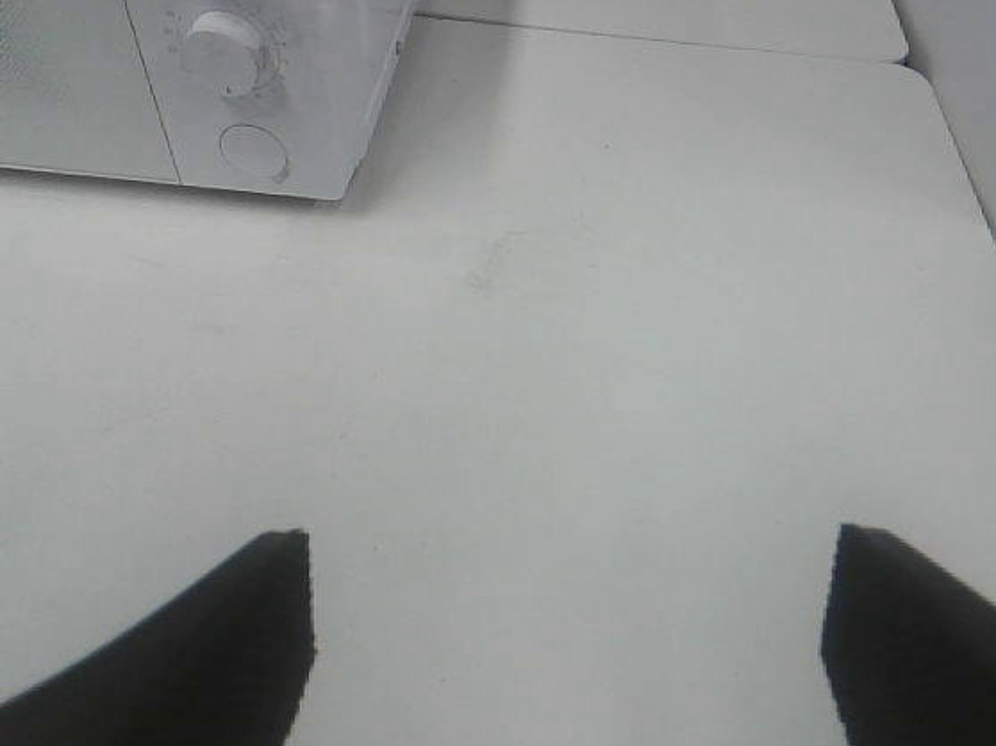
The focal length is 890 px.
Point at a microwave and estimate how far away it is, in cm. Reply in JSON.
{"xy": [240, 79], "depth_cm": 42.7}
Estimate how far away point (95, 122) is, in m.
0.47
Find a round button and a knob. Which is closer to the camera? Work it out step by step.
Round button: at (252, 150), depth ≈ 47.6 cm
Knob: at (224, 47), depth ≈ 41.5 cm
Comparison: 41.5 < 47.6
Answer: knob
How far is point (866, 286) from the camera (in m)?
0.51
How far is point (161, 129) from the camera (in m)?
0.47
